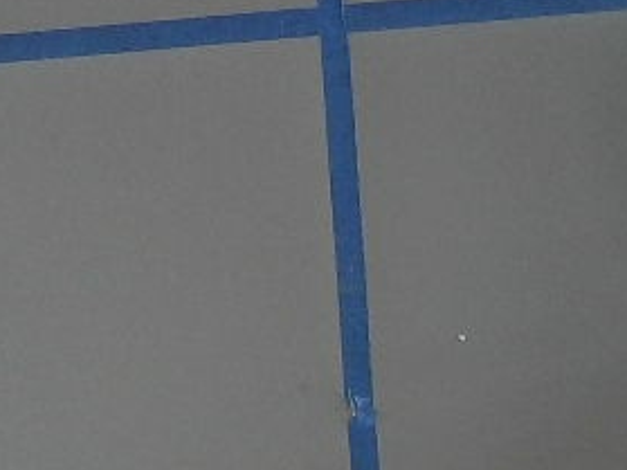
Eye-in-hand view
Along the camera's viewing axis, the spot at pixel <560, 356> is 14.6 inches out.
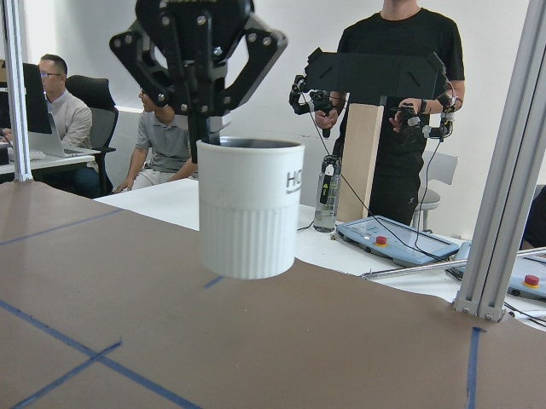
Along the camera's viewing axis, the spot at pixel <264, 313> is 22.9 inches out.
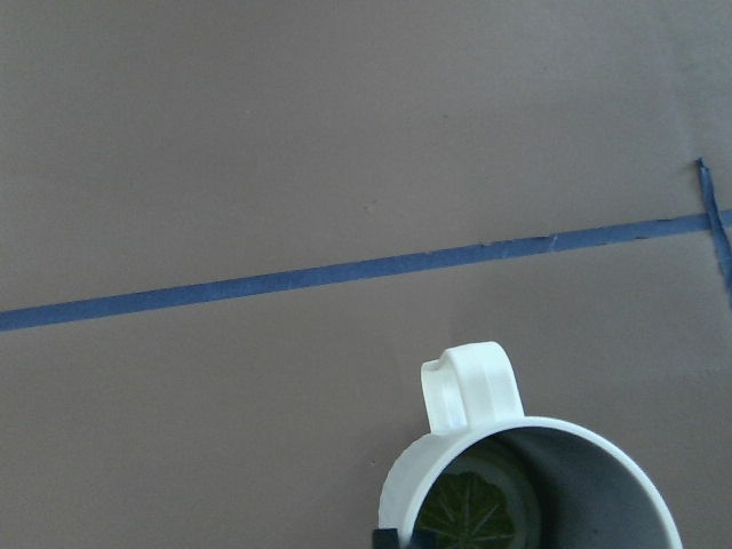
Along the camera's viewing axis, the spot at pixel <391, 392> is 10.6 inches out.
